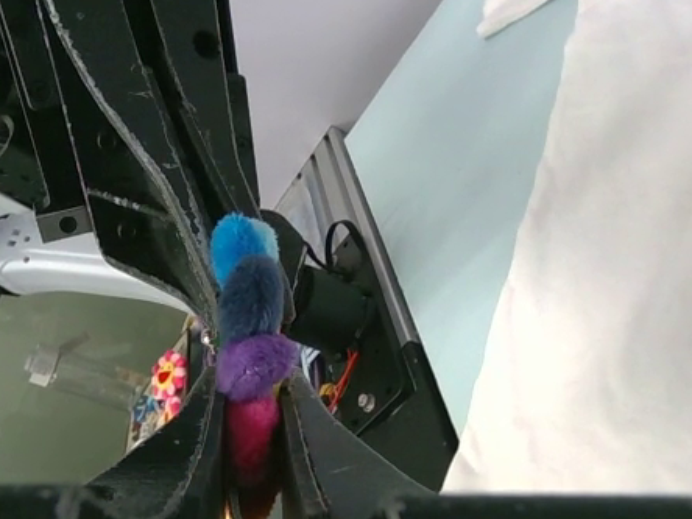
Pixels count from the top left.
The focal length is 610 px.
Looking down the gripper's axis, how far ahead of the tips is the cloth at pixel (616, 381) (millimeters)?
The cloth at pixel (616, 381): 77 mm.

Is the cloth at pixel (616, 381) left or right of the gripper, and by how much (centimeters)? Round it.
Looks like 17 cm right.

